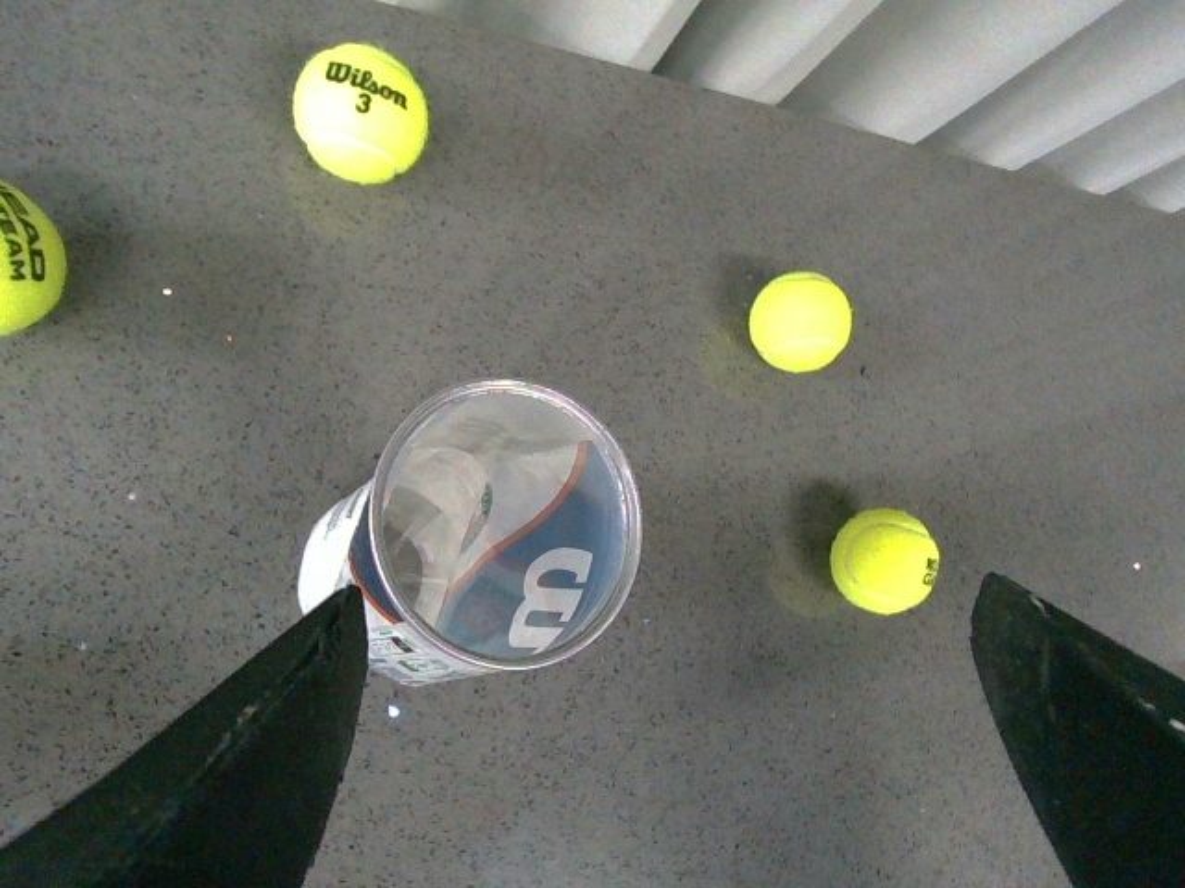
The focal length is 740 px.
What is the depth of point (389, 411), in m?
0.40
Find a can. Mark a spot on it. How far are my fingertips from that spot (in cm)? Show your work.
Where the fingertips would meet: at (656, 610), depth ≈ 10.2 cm
Can: at (487, 544), depth ≈ 20.7 cm
Forward = object depth − fingertip depth = 20.7 − 10.2 = 10.5 cm
Right of the fingertips ≈ -3.8 cm
Down from the fingertips ≈ 0.4 cm
Total distance = √(forward² + right² + down²) = √(10.5² + (-3.8)² + 0.4²) = 11.2 cm
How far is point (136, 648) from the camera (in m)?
0.32
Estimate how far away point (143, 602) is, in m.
0.33
